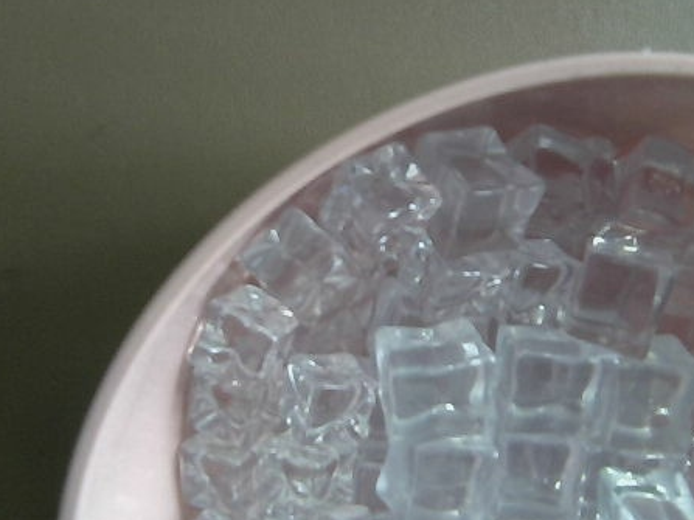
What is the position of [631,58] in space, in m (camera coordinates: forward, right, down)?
(0.115, 0.046, -0.033)

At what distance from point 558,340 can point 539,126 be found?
0.05 meters

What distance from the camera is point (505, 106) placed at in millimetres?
161

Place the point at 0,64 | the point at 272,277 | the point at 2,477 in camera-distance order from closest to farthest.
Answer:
the point at 272,277 < the point at 0,64 < the point at 2,477

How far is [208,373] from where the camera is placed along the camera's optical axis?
0.575 ft

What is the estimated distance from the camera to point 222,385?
6.96 inches

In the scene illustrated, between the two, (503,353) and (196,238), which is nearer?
(503,353)

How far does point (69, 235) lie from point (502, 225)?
0.411ft

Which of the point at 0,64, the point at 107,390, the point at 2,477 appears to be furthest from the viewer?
the point at 2,477

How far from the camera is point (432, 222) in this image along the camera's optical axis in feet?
0.54

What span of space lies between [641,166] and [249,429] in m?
0.12

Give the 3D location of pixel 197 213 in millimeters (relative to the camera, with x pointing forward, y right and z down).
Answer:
(214, -44, -14)

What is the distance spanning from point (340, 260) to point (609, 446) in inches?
3.23

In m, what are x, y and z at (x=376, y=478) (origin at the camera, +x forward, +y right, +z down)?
(0.179, 0.007, 0.054)

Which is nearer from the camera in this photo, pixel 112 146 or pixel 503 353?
pixel 503 353

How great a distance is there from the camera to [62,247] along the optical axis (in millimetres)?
212

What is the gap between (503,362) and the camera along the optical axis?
0.561ft

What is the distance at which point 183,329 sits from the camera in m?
0.17

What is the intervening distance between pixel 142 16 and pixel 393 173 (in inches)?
3.56

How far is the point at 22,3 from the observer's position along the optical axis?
193mm

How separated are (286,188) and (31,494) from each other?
172mm

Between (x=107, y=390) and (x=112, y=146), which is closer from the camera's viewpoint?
(x=107, y=390)

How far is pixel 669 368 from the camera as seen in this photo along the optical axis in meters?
0.17
